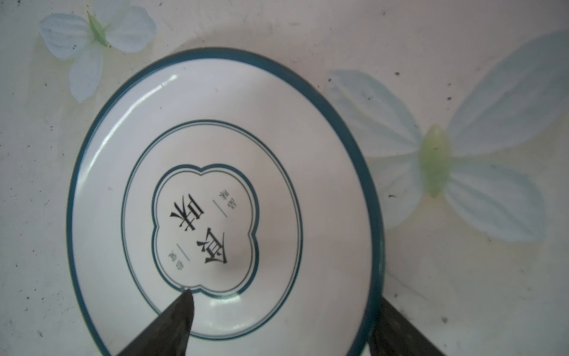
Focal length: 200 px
horizontal and vertical end effector correction for the white plate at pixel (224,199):
0.03 m to the left, 0.03 m up.
tool tip to the white plate along axis:
0.04 m.
